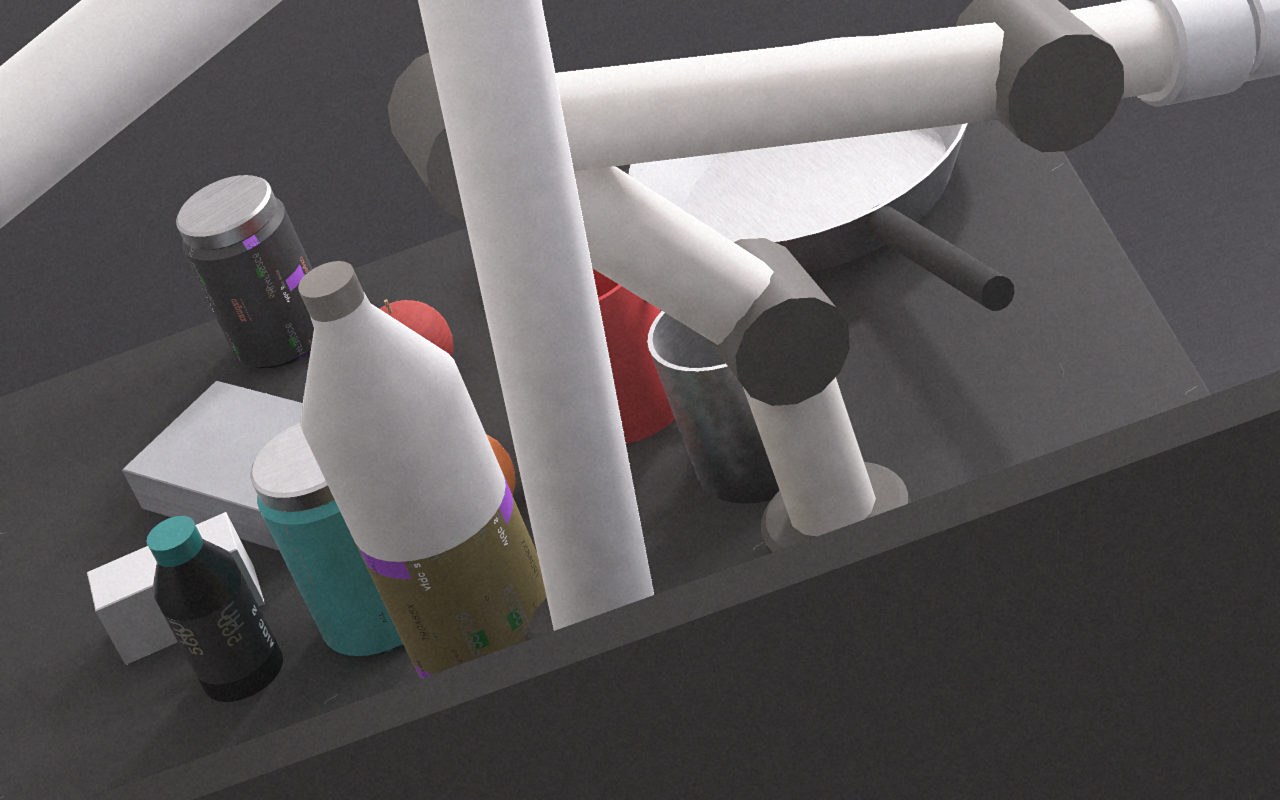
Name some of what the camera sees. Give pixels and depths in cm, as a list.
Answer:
- bottle [415, 479]: 150.9 cm

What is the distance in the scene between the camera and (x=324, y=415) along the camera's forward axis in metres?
1.501

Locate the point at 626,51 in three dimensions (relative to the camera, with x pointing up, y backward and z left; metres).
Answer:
(0.487, -4.061, 0.019)

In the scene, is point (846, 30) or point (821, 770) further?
point (846, 30)

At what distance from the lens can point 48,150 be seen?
1.238 meters

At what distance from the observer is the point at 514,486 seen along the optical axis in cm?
179.6

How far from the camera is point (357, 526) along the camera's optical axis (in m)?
1.540

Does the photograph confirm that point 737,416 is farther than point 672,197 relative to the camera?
No

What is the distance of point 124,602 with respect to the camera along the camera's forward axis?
1.779 metres

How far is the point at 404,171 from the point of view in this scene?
3986mm

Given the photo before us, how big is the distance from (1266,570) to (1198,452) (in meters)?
0.063

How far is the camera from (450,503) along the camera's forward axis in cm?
152.5

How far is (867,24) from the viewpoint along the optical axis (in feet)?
12.866

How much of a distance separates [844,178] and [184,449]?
1.577 feet

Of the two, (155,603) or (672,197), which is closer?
(155,603)

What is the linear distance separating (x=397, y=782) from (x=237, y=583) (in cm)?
72.2

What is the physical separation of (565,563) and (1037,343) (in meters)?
0.463

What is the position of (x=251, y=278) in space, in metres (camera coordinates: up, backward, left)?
(0.082, -1.966, 0.263)
